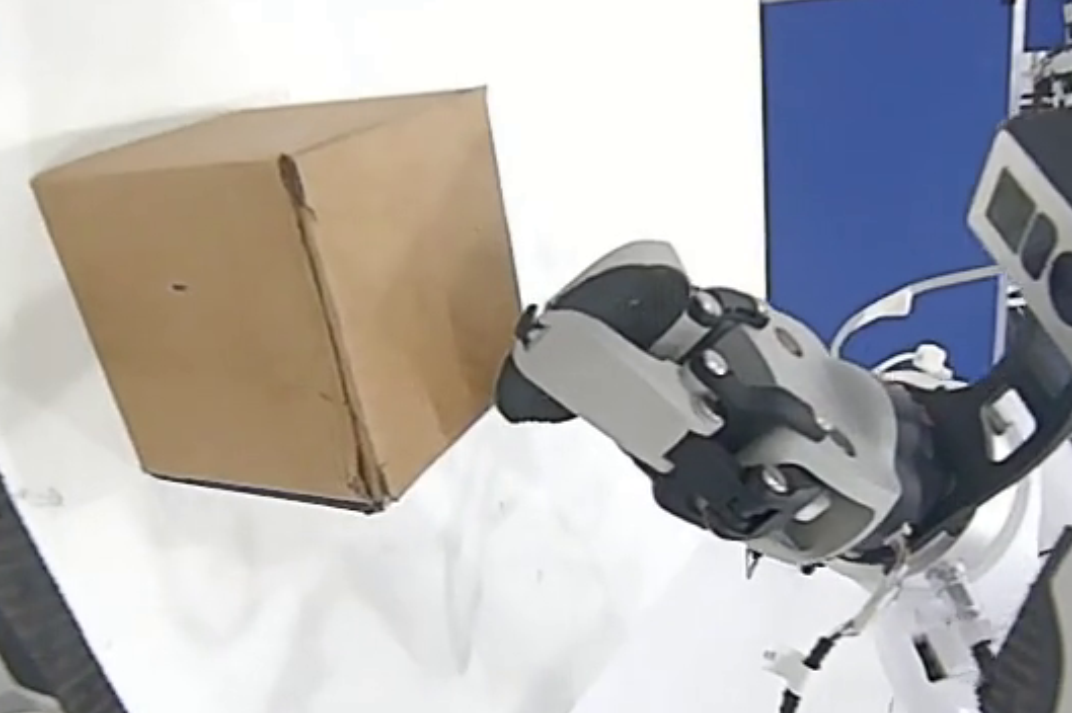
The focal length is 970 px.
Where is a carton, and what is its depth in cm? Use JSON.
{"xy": [264, 300], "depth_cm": 21.1}
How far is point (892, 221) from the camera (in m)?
1.17
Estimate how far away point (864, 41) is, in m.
1.09
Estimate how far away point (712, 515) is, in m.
0.26
